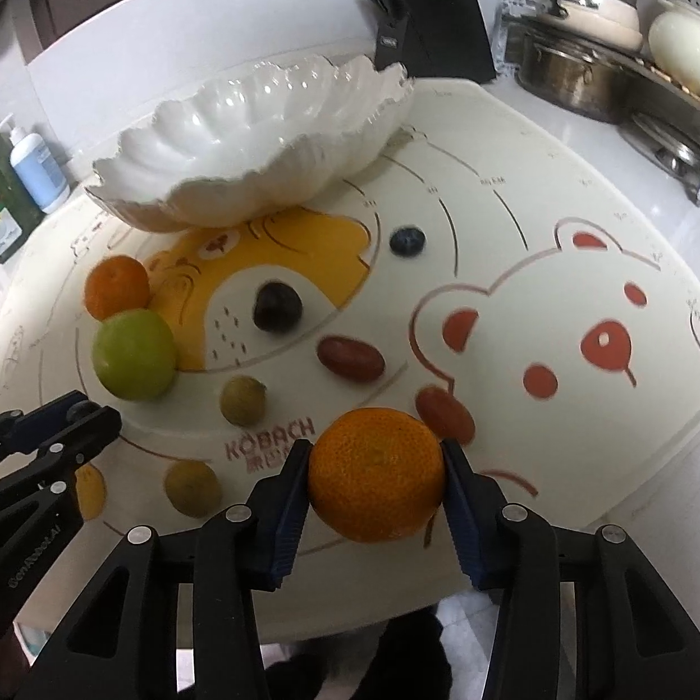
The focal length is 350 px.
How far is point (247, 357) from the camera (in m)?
0.173
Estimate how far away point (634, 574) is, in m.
0.047
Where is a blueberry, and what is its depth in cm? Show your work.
Pixel: (408, 239)
Opposite edges: (389, 241), (425, 241)
Apparent size = 425 - 389 = 36 px
Actual size ~ 2.1 cm
Depth = focal length * actual size / apparent size = 350 * 2.1 / 36 = 20.4 cm
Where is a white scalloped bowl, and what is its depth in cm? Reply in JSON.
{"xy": [252, 146], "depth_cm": 27.6}
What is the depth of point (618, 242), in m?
0.209
